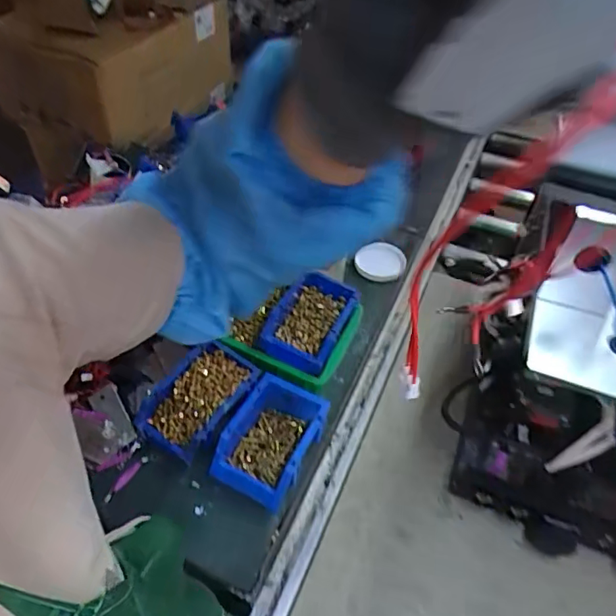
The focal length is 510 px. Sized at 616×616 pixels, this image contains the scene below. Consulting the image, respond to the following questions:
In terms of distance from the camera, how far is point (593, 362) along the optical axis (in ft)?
1.693

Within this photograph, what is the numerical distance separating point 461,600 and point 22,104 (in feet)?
4.851

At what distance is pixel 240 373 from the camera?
0.736 meters

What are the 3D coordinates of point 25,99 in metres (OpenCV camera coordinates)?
(-0.733, -0.540, 1.316)

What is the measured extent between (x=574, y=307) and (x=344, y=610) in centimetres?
44.6

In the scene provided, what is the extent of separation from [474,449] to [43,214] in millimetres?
671

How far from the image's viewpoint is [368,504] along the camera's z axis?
723 mm

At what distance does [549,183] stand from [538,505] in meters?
0.538

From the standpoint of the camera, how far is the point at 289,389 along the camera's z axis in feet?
2.375

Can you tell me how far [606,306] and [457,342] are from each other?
460mm

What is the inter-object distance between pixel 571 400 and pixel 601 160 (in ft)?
1.809

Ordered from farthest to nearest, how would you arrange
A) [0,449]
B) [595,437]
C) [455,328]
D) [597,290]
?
[455,328] → [595,437] → [597,290] → [0,449]

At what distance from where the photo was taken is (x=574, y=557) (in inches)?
26.00

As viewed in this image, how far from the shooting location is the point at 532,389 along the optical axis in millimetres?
728

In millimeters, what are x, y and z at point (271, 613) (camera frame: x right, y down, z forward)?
(-45, 375, 623)

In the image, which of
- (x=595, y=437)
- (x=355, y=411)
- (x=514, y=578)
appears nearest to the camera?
(x=595, y=437)

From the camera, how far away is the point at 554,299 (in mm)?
540

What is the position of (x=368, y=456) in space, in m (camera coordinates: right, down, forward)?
(0.091, 0.225, 0.770)

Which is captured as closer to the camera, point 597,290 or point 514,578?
point 597,290

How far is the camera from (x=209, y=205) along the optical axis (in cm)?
28.8

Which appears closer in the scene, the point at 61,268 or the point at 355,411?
the point at 61,268

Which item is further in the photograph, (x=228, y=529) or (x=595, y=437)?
(x=228, y=529)

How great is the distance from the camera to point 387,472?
75.4 centimetres
